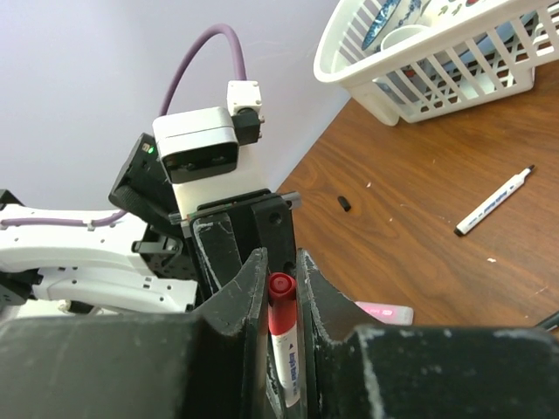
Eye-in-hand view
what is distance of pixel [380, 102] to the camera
52.5 cm

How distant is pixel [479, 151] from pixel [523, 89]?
8.7 cm

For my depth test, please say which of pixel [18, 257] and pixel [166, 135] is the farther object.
Pixel [18, 257]

